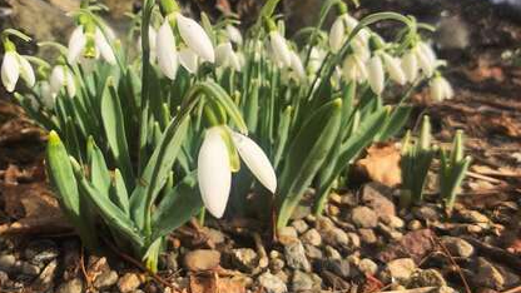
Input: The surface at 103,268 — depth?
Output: Estimated at 0.180 metres.
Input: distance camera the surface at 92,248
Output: I'd estimate 0.183 metres.
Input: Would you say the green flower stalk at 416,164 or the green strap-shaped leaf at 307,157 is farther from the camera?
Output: The green flower stalk is the farther one.
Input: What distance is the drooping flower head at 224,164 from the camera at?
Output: Maybe 0.134 metres.
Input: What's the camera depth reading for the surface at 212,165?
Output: 0.133 metres or so.
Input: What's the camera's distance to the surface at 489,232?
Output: Maybe 0.207 metres.
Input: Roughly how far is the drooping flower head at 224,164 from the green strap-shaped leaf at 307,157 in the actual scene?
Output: roughly 0.060 metres
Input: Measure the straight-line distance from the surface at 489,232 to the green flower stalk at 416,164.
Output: I get 0.036 metres.
